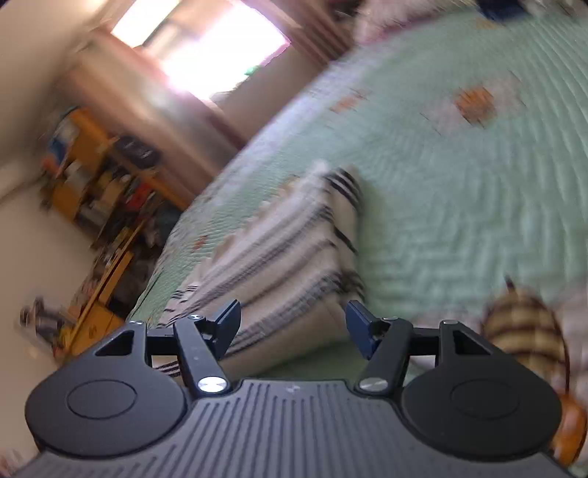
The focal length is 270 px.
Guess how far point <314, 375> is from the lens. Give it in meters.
Its depth is about 0.183 m.

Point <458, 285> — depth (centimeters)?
It's about 14.6 cm away.

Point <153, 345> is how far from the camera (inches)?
About 3.2 in.

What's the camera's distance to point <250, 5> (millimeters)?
It's roughly 1754 mm from the lens.

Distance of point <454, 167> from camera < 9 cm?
no

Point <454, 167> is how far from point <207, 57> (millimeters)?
Around 2956 mm, point to point.

